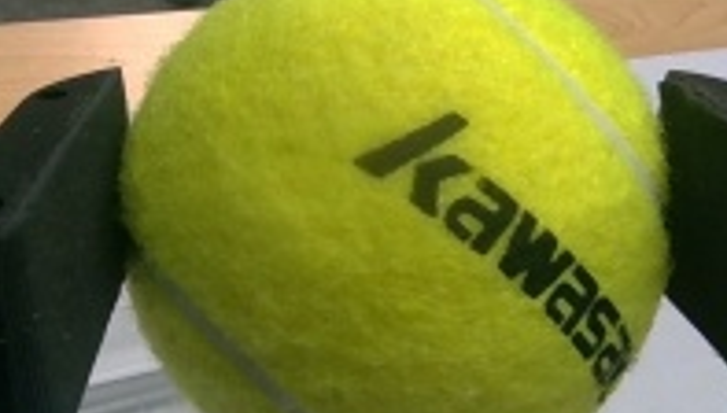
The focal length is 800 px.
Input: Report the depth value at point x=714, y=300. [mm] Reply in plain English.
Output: Its depth is about 90 millimetres.
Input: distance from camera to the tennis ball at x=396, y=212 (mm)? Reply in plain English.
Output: It's 67 millimetres away.
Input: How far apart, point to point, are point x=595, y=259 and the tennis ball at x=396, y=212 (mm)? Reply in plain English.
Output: I'd say 19 millimetres.
